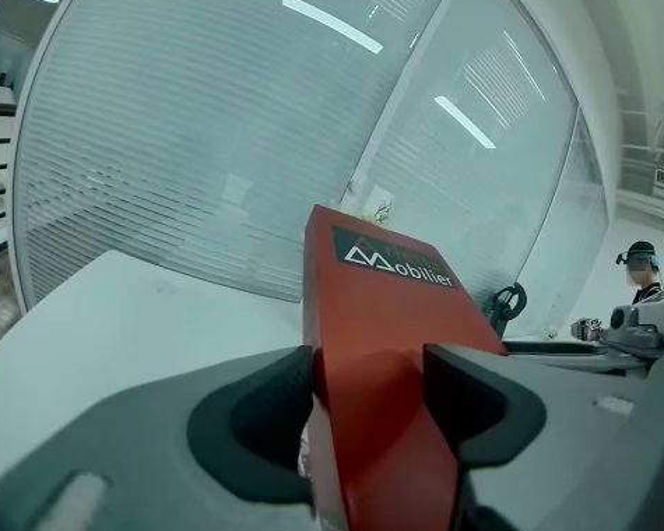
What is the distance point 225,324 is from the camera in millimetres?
446

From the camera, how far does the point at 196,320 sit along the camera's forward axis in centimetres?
41.7

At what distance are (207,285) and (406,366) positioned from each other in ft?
1.833

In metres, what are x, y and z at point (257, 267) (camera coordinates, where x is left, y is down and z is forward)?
(0.205, 0.007, 0.580)

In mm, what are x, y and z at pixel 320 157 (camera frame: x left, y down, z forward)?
(34, -274, 497)

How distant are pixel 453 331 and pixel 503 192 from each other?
0.892 m

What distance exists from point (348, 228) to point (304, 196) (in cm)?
42.0

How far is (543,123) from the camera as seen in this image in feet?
1.813

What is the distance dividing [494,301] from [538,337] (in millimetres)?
1142

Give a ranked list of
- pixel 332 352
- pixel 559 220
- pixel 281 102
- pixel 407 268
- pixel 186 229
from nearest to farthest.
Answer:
1. pixel 332 352
2. pixel 407 268
3. pixel 281 102
4. pixel 186 229
5. pixel 559 220

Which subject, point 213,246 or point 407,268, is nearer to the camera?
point 407,268

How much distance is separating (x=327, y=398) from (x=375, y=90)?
0.641 meters

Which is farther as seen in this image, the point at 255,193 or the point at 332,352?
the point at 255,193

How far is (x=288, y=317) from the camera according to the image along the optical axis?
55.6 cm

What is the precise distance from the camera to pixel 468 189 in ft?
2.050

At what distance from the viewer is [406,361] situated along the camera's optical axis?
0.331 ft

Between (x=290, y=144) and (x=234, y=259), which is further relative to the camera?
(x=234, y=259)

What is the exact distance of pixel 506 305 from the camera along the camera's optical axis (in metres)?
0.822

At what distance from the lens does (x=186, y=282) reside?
49.7 centimetres

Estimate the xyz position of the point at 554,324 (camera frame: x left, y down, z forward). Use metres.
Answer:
(-1.865, 0.569, 1.203)

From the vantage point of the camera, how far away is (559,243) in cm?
93.2

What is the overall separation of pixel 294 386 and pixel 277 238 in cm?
51.5

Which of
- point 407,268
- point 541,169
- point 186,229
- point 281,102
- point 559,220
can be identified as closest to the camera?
point 407,268
